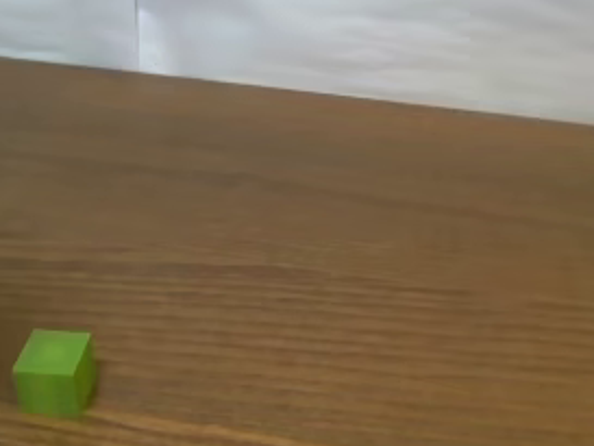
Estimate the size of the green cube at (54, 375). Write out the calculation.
Actual size ≈ 3.6 cm
Endpoints: (54, 331), (54, 414)
Size in pixels = 414 − 331 = 83 px
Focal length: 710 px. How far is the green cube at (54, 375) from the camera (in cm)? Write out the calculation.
Distance = focal length × actual size / size in pixels = 710 × 3.6 / 83 = 30.8 cm
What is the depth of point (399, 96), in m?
0.630
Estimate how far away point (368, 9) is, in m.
0.592
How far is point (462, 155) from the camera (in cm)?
55.8
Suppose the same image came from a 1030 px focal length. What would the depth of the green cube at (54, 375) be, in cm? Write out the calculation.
Distance = focal length × actual size / size in pixels = 1030 × 3.6 / 83 = 44.7 cm
